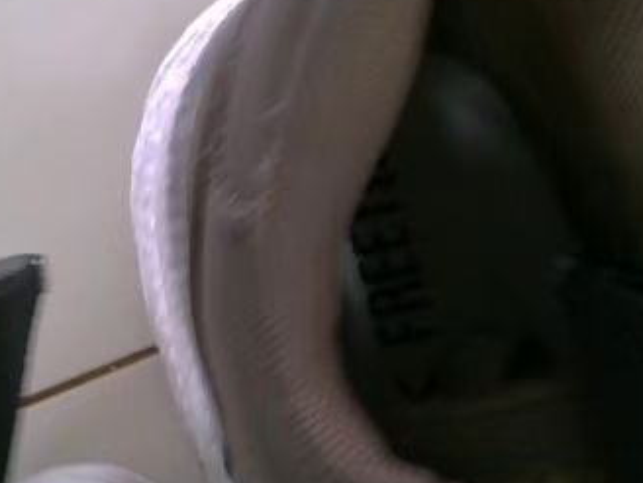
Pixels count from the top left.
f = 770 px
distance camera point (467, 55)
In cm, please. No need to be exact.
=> 9
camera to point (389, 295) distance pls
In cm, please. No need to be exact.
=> 10
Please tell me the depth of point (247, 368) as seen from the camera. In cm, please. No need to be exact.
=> 8
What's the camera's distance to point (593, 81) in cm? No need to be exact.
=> 9
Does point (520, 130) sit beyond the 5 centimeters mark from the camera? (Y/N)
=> Y
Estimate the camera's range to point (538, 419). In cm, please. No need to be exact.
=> 9
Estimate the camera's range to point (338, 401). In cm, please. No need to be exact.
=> 8
